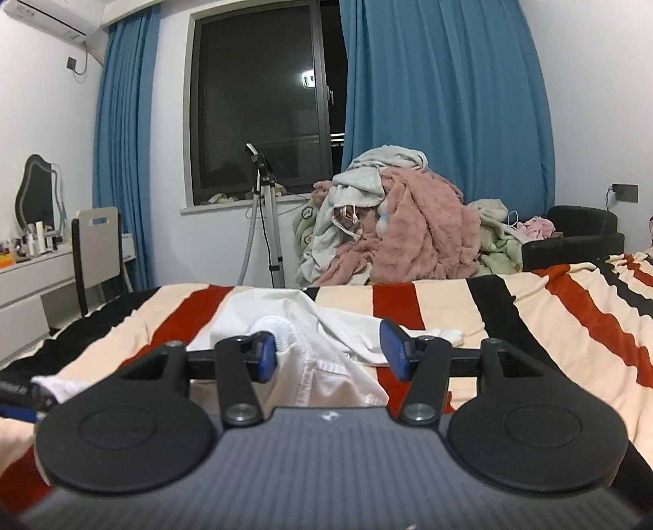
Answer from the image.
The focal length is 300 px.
From the camera's point of view, which is nearer: the spot at (294, 205) or the spot at (368, 277)? Tell me briefly.

The spot at (368, 277) is closer.

From the camera's point of view, which is nearer: the tripod stand at (267, 228) or the spot at (239, 197)? Tell me briefly.

The tripod stand at (267, 228) is closer.

From the camera's point of view, which is nearer: the spot at (423, 189) or the spot at (569, 227)? Tell me briefly.

The spot at (423, 189) is closer.

From the camera's point of view, which is nearer: the chair at (100, 252) or the spot at (383, 51)? Tell me briefly.

The chair at (100, 252) is closer.

Please report the distance between the lens and the spot at (145, 52). (Unit: meters) No need to be exact. Tell me briefly.

1.5 metres.

Next, the distance between the chair at (100, 252) and the tripod stand at (267, 228). (Unit: meters) No need to be exact. Tell me briefly.

0.8 metres

